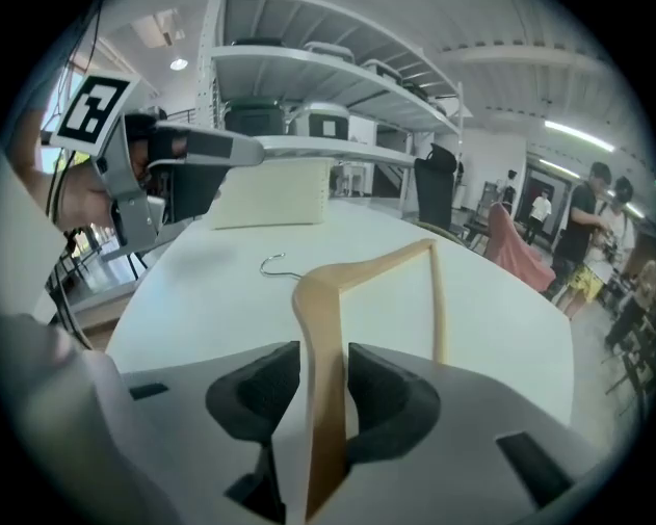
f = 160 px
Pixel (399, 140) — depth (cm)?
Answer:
About 397.9 centimetres from the camera.
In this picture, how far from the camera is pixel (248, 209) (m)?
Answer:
Close to 0.349 metres.
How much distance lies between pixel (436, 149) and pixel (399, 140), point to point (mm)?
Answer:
~4681 millimetres
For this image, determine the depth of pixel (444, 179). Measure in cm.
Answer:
94.3 centimetres.
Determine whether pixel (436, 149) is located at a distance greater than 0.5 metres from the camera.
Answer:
Yes
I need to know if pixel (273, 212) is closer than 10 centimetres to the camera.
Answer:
No
